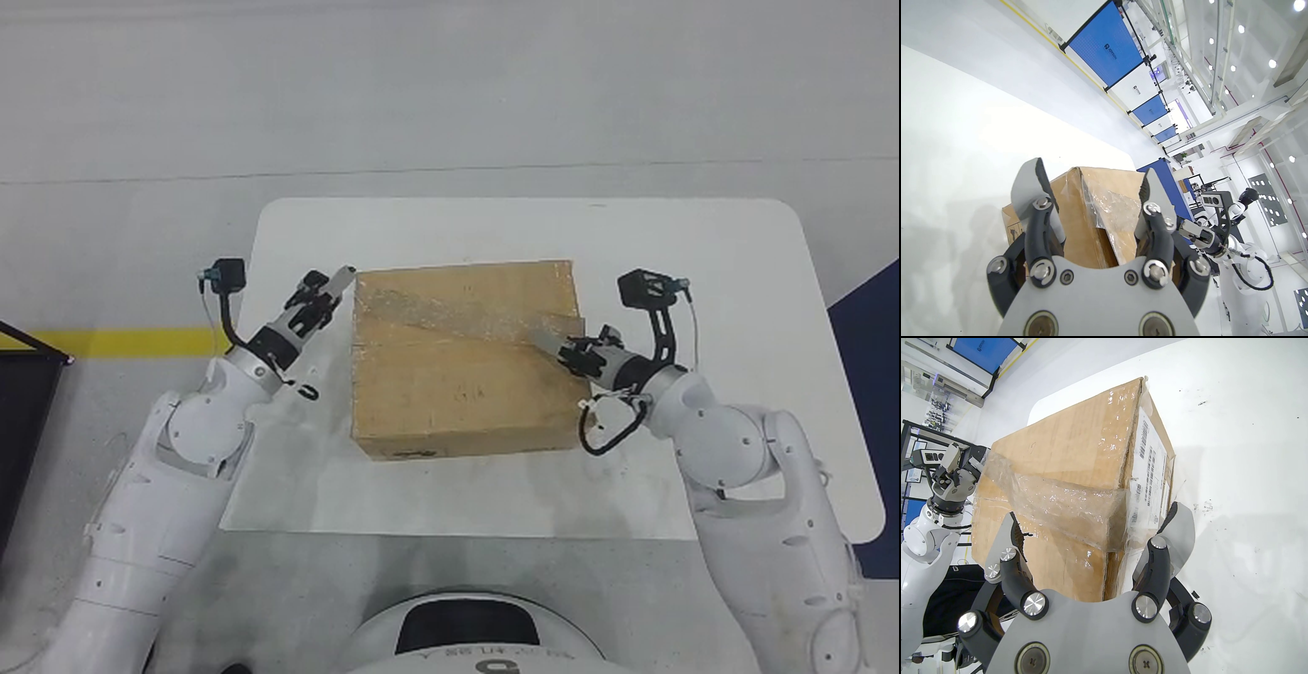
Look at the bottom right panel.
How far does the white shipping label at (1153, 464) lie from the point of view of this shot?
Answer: about 154mm
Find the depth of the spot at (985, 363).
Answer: about 3036mm
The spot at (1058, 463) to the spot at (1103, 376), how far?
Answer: about 351mm
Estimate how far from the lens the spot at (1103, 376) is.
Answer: about 368mm
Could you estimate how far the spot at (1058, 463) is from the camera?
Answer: about 165mm
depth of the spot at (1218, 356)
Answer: about 214mm
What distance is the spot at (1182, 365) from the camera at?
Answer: about 249mm
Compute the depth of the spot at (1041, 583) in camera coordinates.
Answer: about 153mm
